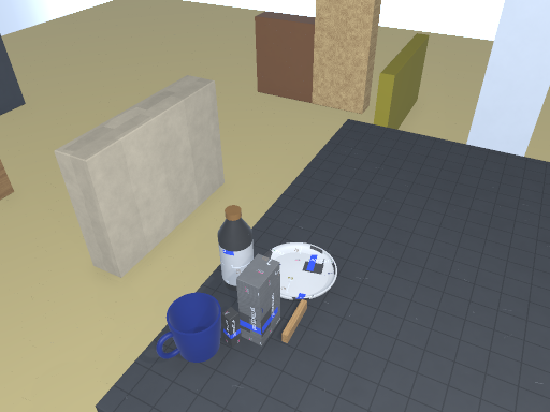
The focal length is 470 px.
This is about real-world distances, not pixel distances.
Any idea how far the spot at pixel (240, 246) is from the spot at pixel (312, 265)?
19 cm
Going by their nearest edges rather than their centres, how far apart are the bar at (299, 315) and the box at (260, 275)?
2 cm
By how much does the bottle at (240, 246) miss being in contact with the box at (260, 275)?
6 cm
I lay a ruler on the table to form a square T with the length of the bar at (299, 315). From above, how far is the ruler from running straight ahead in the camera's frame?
64°
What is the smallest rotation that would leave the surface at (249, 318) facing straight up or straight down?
90°
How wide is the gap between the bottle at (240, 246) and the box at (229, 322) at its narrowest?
10 cm
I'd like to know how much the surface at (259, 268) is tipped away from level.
0°
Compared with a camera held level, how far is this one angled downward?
37°
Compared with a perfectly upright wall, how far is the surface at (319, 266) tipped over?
89°
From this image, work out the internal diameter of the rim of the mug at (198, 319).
8 cm
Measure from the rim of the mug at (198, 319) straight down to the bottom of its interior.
8 cm
